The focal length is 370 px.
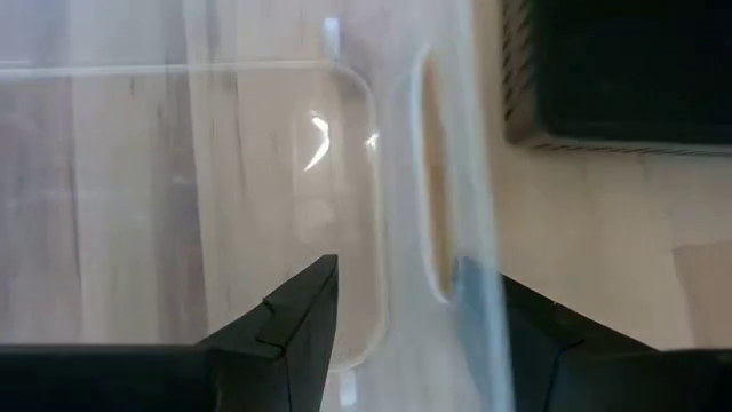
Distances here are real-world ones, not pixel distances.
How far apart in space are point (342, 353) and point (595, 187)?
12.1 centimetres

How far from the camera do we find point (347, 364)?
138 mm

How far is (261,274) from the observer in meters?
0.140

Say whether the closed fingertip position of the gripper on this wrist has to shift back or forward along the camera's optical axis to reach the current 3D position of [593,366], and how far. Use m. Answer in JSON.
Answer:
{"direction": "back", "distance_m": 0.059}

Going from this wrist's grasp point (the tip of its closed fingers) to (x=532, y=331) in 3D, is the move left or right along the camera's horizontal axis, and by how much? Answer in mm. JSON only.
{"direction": "right", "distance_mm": 19}

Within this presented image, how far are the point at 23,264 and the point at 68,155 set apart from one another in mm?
44

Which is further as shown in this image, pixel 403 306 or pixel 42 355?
pixel 403 306

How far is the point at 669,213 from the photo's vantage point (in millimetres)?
151

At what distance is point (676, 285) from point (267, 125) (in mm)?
177

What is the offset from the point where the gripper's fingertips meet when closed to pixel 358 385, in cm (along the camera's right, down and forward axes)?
(-1.4, 4.6, 2.8)

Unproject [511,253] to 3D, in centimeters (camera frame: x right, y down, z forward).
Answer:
(5.6, 1.7, 14.6)

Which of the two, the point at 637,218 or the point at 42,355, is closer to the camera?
the point at 42,355

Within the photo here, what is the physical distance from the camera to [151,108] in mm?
146

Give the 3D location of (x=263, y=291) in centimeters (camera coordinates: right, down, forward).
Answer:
(-4.0, 3.1, 13.9)

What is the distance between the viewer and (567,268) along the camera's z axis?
0.480ft

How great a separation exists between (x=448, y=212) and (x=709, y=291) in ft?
0.363

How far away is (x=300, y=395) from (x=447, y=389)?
0.092m

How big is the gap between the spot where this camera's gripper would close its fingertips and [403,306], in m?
0.037

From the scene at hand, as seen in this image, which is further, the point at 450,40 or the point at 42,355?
the point at 450,40

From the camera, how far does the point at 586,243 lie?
14.8cm

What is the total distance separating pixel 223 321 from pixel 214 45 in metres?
0.110

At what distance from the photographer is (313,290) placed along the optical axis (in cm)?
8.0

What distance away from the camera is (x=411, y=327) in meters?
0.141

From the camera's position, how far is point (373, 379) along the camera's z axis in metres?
0.138

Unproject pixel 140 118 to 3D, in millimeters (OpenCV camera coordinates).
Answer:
(-90, -36, 145)
